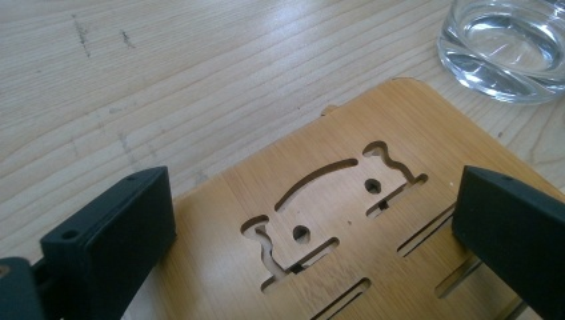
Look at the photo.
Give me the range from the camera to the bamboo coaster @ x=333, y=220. It's about 0.100 m away.
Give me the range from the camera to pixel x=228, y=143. It's about 0.124 m away.
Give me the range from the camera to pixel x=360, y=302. It's about 0.086 m away.
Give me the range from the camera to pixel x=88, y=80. It's about 0.143 m away.
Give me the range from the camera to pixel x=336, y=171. It's about 0.110 m away.
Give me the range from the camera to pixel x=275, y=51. It's about 0.153 m away.
